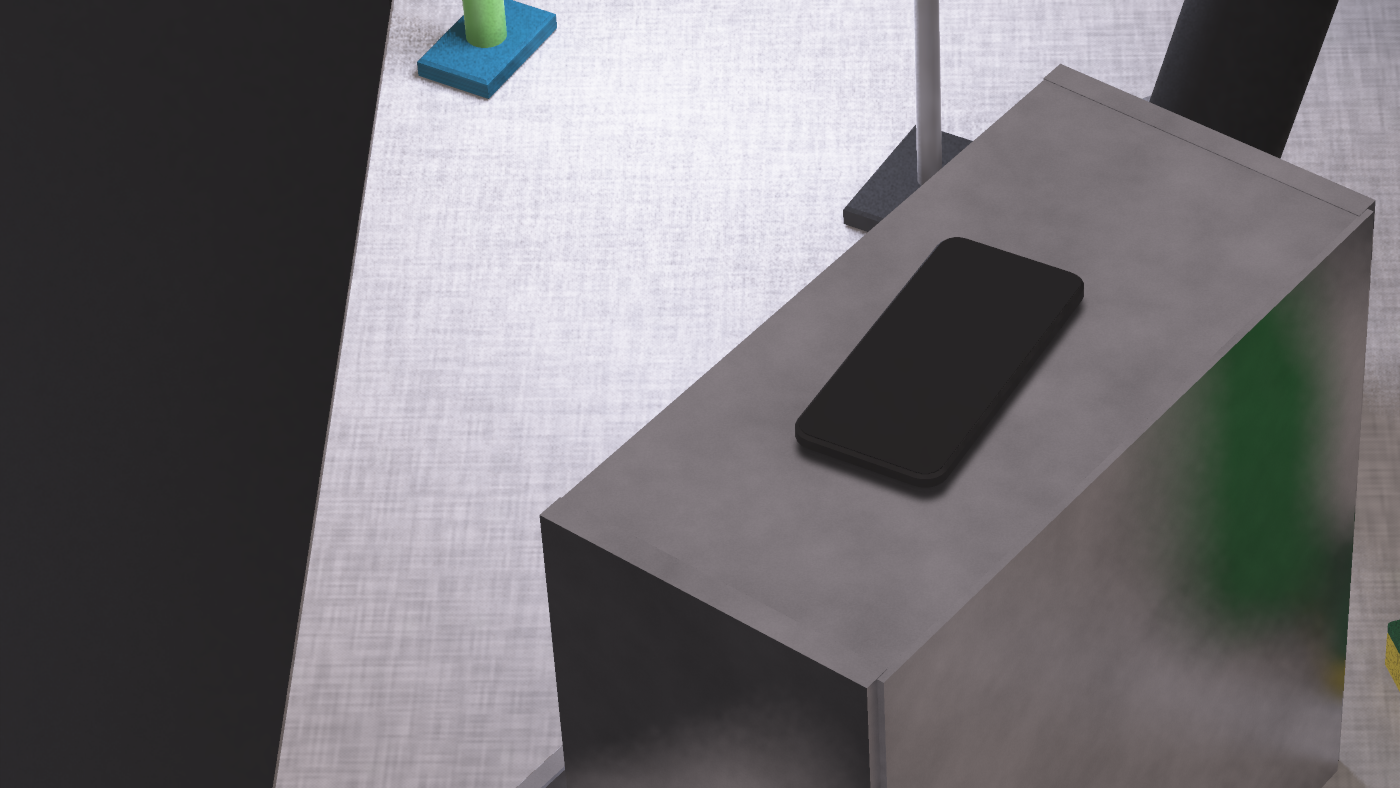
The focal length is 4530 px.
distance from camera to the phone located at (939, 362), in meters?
It's about 2.05 metres away.

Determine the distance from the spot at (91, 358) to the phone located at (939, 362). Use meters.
Around 1.72 metres.

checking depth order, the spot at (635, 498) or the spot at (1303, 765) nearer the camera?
the spot at (635, 498)

